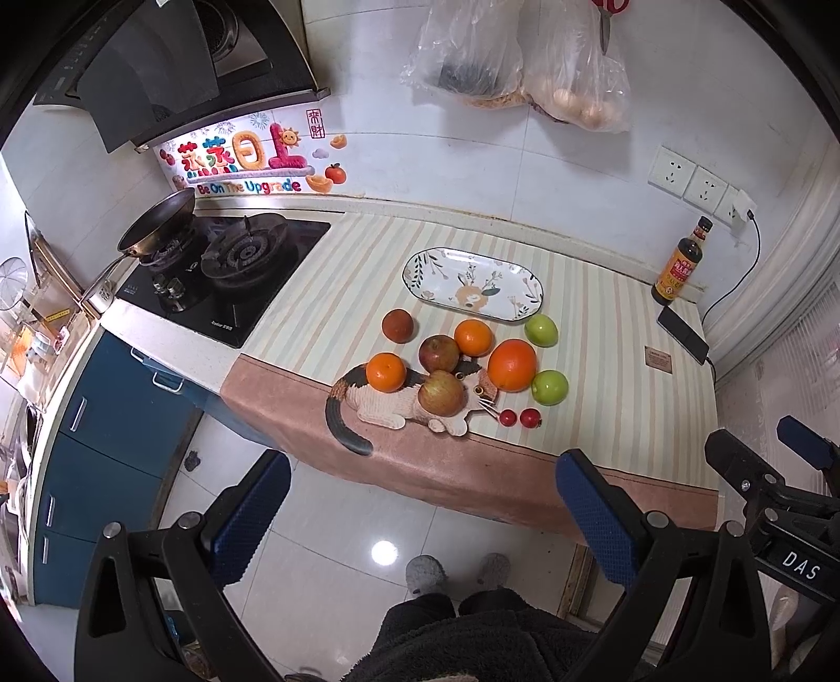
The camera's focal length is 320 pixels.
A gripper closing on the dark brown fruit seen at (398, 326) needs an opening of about 62 mm.
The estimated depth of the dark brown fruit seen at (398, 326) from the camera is 541 mm.
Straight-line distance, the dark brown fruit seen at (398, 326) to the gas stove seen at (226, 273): 470 mm.
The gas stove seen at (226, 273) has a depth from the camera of 655 mm.
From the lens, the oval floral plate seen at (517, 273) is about 635 mm away.
